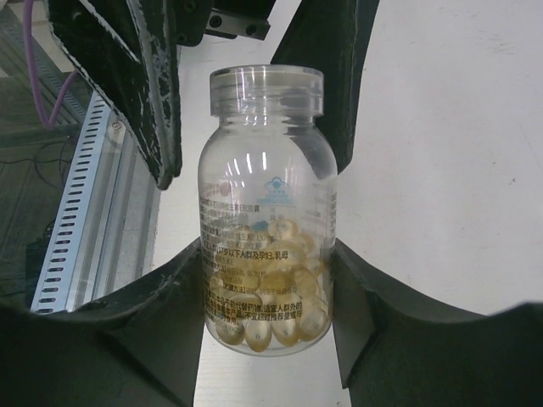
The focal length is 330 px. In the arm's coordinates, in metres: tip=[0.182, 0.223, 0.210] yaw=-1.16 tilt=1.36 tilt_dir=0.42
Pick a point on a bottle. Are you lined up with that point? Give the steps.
Bottle: at (268, 169)
Going straight down, the gripper lands at: (269, 244)
Error right in the image ≈ 0.003 m
Error up in the image ≈ 0.003 m
Image right, in the arm's axes = (cos(yaw), sin(yaw)) = (cos(-1.16), sin(-1.16)) = (0.399, -0.917)
Image up, in the arm's axes = (-sin(yaw), cos(yaw)) = (0.917, 0.399)
Move = error right × image right + error up × image up = 0.003 × (0.399, -0.917) + 0.003 × (0.917, 0.399) = (0.004, -0.002) m
Goal = tip + move = (0.182, 0.223) + (0.004, -0.002) = (0.186, 0.221) m
Distance to move = √(0.004² + (-0.002)²) = 0.004 m
Lined up (within 0.02 m)? 0.004 < 0.02, so yes
